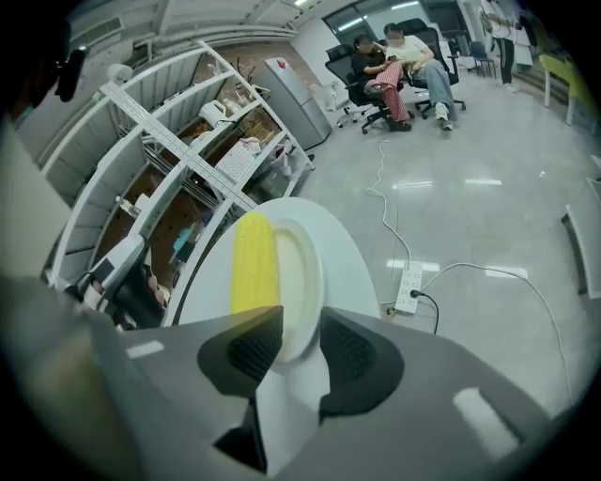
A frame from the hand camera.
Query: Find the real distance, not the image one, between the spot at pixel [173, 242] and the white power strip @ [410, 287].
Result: 185.0 cm
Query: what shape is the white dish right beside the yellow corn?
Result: a long oval
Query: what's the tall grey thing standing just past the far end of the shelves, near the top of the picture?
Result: looks like a fridge
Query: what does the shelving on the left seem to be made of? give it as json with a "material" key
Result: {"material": "metal"}
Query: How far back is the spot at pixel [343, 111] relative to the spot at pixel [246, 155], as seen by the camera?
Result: 87.7 cm
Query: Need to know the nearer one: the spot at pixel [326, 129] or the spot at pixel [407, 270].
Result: the spot at pixel [407, 270]
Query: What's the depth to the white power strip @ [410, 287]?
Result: 51.7 cm
